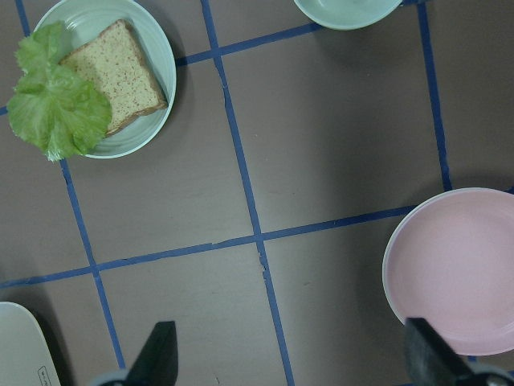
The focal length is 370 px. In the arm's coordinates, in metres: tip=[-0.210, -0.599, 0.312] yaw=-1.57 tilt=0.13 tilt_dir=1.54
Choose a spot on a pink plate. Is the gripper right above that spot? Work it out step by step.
Pink plate: at (448, 267)
Where the gripper would land: (302, 211)
Gap right in the image: about 0.179 m
Gap up in the image: about -0.069 m
Image right, in the arm's axes = (cos(yaw), sin(yaw)) = (cos(-1.57), sin(-1.57)) = (0.001, -1.000)
Image up, in the arm's axes = (-sin(yaw), cos(yaw)) = (1.000, 0.001)
Move = gap right * image right + gap up * image up = 0.179 * (0.001, -1.000) + (-0.069) * (1.000, 0.001) = (-0.069, -0.179) m
Goal = tip + move = (-0.210, -0.599) + (-0.069, -0.179) = (-0.279, -0.778) m
Distance to move = sqrt((-0.069)^2 + (-0.179)^2) = 0.192 m
Lined up (within 0.02 m)? 0.192 >= 0.02, so no
